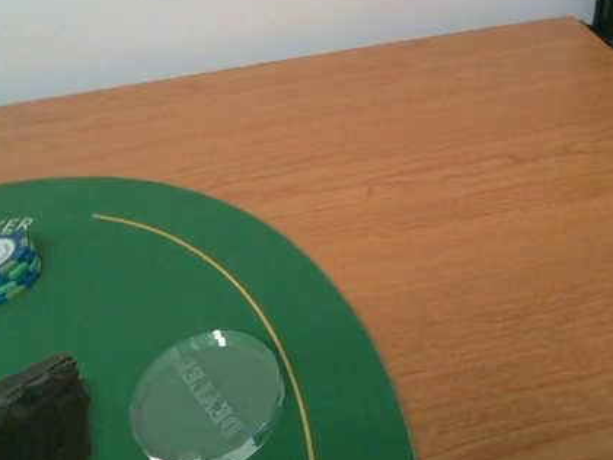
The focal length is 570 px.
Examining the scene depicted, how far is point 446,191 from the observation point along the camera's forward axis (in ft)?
1.04

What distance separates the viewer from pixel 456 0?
0.48m

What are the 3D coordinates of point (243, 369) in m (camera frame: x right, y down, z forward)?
(-0.025, 0.056, 0.239)

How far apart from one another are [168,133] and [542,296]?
11.22 inches

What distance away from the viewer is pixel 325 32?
490 millimetres

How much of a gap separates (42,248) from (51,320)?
0.06m

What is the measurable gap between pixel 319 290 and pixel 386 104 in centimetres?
18.0

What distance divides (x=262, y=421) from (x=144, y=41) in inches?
14.81

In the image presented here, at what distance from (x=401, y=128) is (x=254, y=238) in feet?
0.43

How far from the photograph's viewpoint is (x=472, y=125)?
1.190ft

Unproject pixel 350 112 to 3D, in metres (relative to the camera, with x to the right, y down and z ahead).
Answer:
(0.031, -0.083, 0.400)

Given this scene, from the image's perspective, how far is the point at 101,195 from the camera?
0.37 m

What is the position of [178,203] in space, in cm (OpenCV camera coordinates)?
(-7.6, -1.7, 34.9)

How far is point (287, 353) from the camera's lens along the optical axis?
0.25 meters

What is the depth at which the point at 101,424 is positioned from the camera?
0.24 meters

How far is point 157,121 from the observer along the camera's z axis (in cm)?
43.6

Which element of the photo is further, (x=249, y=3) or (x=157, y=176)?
(x=249, y=3)

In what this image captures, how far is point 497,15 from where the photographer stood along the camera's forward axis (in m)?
0.49

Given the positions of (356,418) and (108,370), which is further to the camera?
(108,370)

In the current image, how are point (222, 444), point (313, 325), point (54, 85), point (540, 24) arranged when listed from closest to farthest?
point (222, 444)
point (313, 325)
point (540, 24)
point (54, 85)

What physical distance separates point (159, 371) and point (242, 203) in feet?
0.41

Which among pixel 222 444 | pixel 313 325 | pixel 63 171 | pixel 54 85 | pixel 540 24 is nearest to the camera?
pixel 222 444

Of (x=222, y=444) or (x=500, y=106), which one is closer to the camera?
(x=222, y=444)
